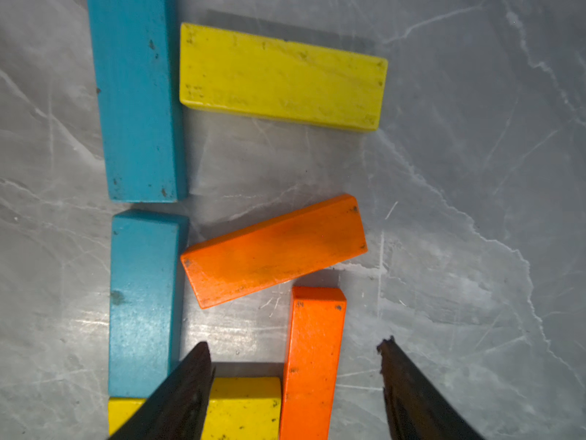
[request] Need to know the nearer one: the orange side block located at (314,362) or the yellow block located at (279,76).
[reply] The yellow block.
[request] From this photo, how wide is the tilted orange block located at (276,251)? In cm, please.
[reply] 3.1 centimetres.
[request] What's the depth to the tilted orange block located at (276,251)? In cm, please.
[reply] 12.4 centimetres.
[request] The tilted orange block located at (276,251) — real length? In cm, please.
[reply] 9.0 centimetres.
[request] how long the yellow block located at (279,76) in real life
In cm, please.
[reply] 9.0 centimetres.
